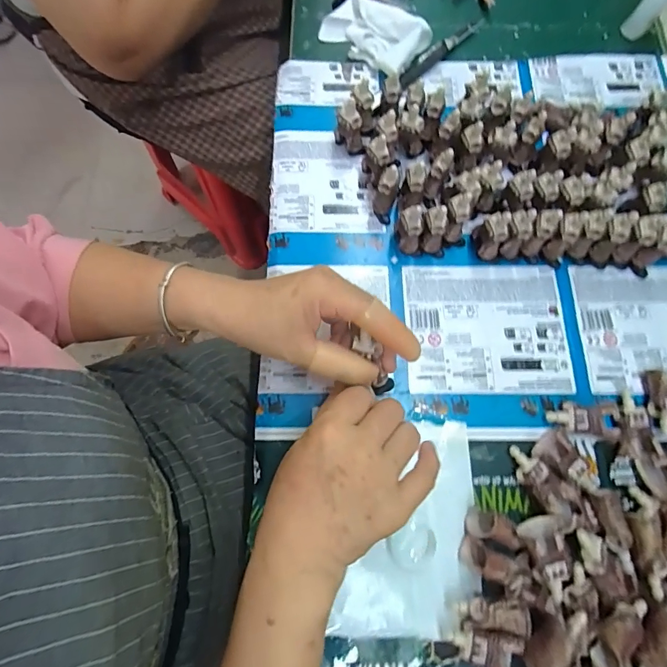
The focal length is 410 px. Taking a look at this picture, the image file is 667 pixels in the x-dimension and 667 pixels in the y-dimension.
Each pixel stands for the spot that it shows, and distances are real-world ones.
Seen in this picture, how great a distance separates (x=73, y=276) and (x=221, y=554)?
25.7cm

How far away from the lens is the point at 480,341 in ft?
1.157

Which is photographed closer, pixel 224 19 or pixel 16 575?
pixel 16 575

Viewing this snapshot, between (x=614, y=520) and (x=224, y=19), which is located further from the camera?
(x=224, y=19)

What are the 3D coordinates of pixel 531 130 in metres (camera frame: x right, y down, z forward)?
(0.171, -0.177, 0.340)

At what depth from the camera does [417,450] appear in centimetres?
27.3

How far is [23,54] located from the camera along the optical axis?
1.258 meters

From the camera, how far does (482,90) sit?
347 millimetres

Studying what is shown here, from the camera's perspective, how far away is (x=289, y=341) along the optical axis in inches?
10.76

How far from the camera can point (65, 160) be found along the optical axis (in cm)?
129.6

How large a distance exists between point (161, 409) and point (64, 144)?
133.7 cm

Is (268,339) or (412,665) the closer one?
(268,339)

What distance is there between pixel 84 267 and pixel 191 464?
0.638 feet

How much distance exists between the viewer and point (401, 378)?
34.4 cm

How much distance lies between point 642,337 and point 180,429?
414mm

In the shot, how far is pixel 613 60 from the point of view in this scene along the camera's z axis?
0.405 m

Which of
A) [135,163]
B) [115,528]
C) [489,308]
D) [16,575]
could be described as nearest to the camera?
[16,575]

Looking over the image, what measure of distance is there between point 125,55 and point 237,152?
0.642 feet

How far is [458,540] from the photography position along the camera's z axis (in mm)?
321

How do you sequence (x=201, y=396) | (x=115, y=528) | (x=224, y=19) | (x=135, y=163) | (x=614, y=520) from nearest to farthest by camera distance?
1. (x=115, y=528)
2. (x=614, y=520)
3. (x=201, y=396)
4. (x=224, y=19)
5. (x=135, y=163)

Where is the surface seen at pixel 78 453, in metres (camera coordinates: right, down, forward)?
(-0.136, 0.062, 0.226)

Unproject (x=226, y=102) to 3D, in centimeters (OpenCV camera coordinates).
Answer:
(-15.3, -33.2, 54.6)

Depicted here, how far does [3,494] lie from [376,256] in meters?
0.292
